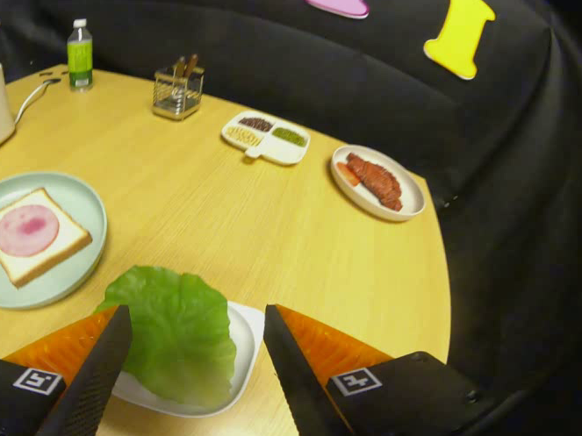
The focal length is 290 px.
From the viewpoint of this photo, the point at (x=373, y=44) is 20.3 inches away.
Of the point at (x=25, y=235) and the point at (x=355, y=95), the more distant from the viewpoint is the point at (x=355, y=95).
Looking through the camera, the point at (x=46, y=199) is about 9.6 inches away.
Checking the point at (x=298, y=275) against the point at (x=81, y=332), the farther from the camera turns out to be the point at (x=298, y=275).
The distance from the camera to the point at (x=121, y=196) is 12.8 inches.
